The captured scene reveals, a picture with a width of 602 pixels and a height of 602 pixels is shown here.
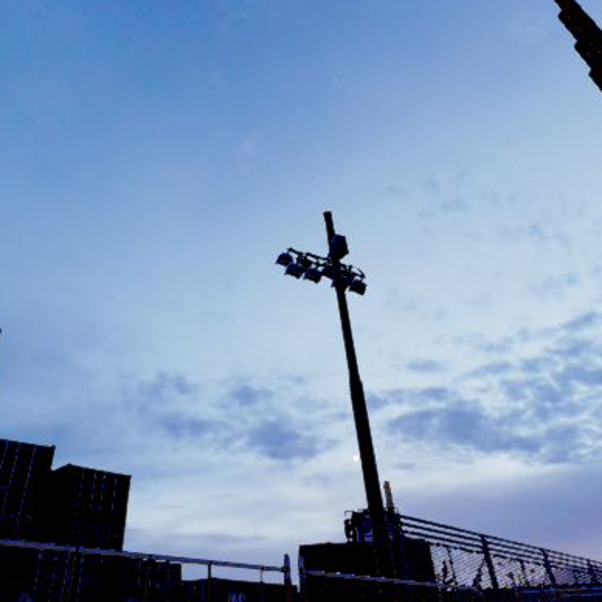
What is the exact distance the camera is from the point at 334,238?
15368 mm

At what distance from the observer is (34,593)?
43.3ft

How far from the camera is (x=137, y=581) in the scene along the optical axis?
15928 millimetres

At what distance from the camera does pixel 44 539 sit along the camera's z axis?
15992 mm

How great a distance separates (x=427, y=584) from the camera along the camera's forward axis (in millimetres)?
6840

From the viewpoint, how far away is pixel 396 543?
15353 mm

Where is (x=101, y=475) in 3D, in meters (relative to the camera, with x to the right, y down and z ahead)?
(-7.05, 5.81, 17.33)

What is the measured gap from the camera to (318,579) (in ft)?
51.9

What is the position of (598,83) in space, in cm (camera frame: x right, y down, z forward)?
(97, -75, 173)

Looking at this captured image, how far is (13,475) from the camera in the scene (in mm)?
13884

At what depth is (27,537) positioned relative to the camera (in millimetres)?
13615
